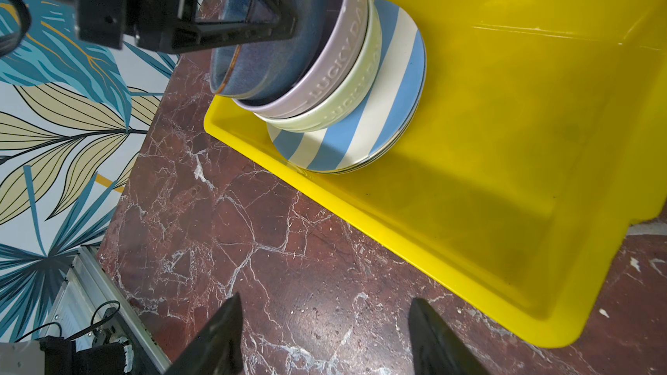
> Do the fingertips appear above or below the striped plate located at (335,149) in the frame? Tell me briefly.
In the frame, the fingertips are below the striped plate located at (335,149).
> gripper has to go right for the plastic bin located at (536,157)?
yes
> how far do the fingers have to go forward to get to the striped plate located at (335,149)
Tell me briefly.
Approximately 7.8 in.
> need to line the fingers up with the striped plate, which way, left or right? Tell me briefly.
Easy: right.
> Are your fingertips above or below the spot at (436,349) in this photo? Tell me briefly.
The fingertips appear above the spot at (436,349) in the photo.
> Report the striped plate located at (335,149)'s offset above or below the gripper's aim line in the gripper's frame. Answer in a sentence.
It's 1.3 in down.
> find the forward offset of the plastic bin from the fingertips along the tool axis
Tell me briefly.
Approx. 5.7 in.
